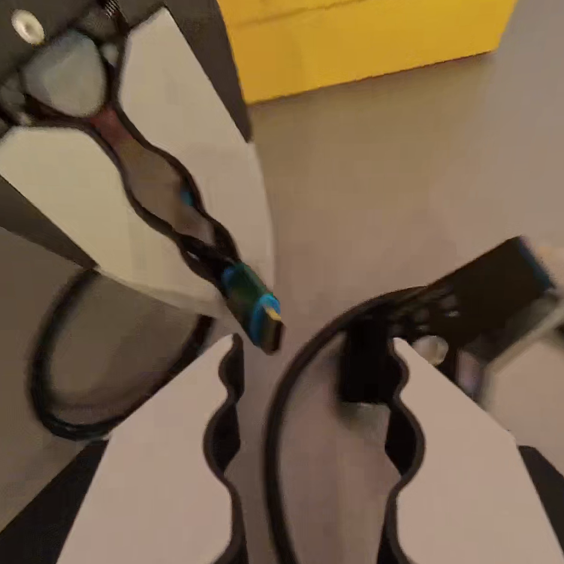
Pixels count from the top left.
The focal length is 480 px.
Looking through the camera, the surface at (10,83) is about 15 centimetres away.
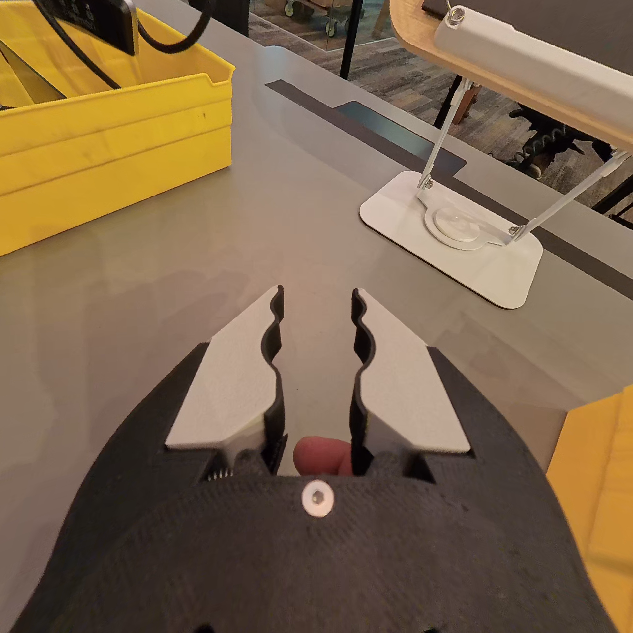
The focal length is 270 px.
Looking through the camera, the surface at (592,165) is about 224 centimetres away.
